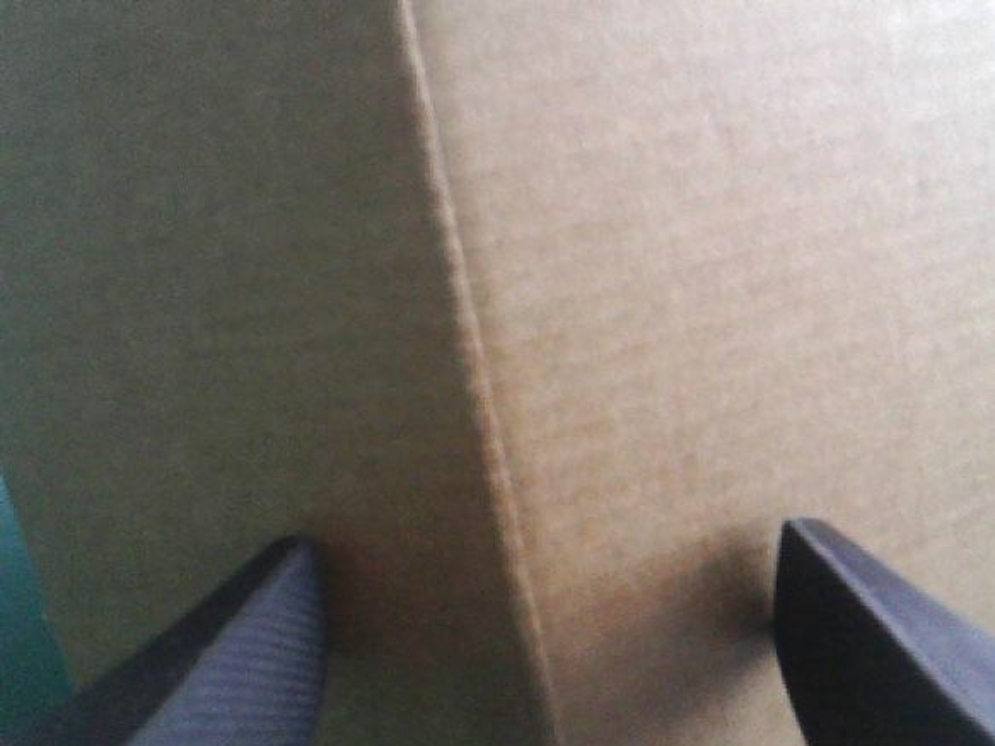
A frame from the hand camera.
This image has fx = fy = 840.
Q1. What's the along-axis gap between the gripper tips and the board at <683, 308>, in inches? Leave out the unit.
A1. 0.3

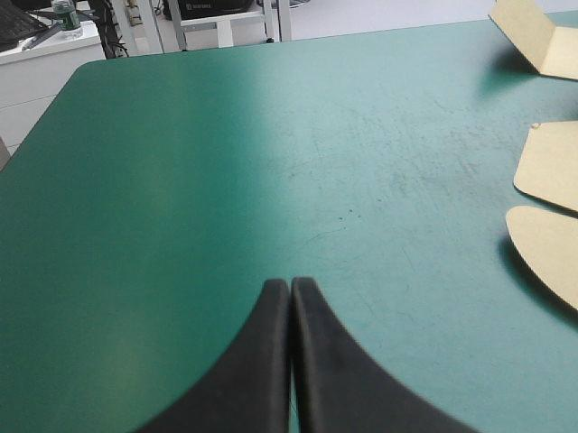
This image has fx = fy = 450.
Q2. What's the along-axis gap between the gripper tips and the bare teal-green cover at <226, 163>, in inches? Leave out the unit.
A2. 13.8

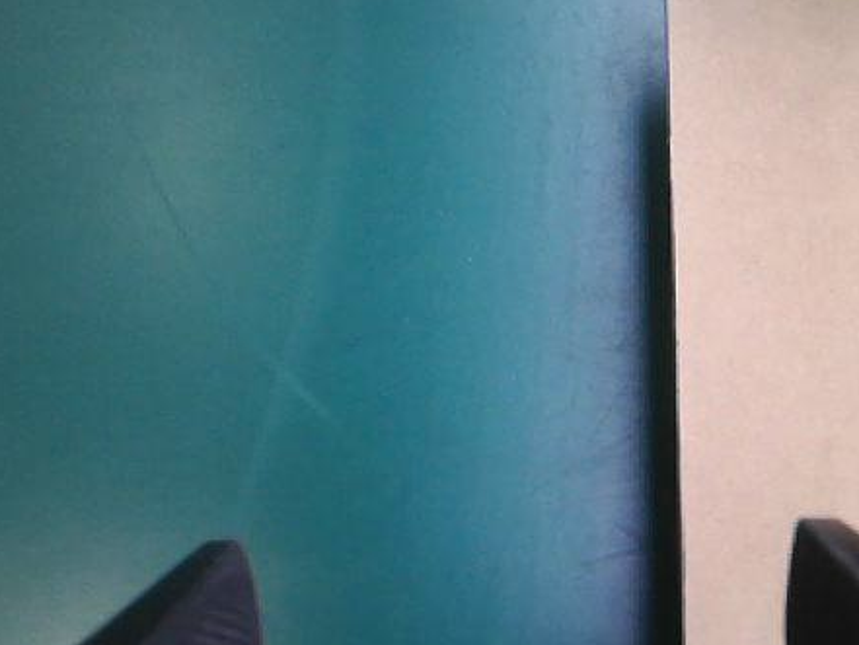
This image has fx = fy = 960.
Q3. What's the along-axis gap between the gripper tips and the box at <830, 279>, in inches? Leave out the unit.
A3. 6.8

